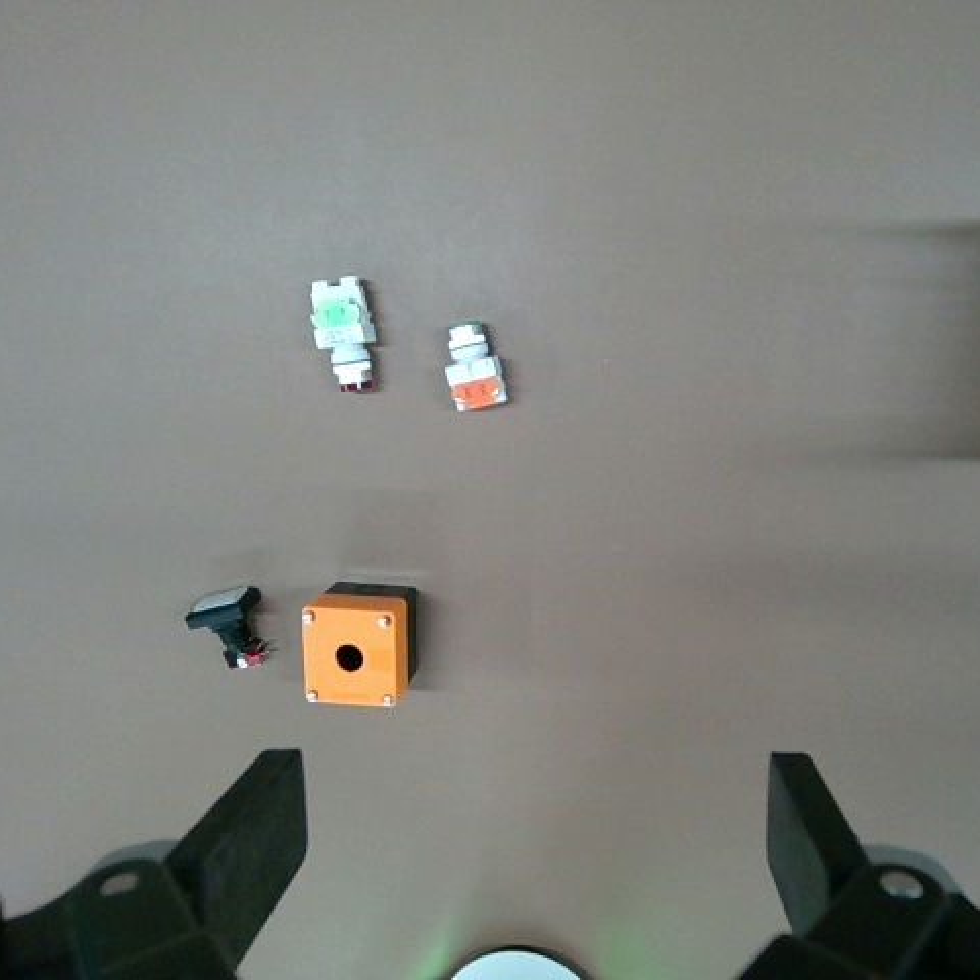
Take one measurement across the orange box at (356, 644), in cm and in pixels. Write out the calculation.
Actual size ≈ 8.4 cm
Opposite edges: (303, 644), (415, 644)
Apparent size = 415 − 303 = 112 px
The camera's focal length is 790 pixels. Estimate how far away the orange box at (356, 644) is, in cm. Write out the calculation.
Distance from the camera = focal length × actual size ÷ apparent size = 790 × 8.4 ÷ 112 = 59.2 cm
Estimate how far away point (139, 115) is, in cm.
58.4
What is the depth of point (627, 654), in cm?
64.6
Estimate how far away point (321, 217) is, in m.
0.591
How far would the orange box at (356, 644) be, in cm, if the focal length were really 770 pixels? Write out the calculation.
Distance from the camera = focal length × actual size ÷ apparent size = 770 × 8.4 ÷ 112 = 57.8 cm
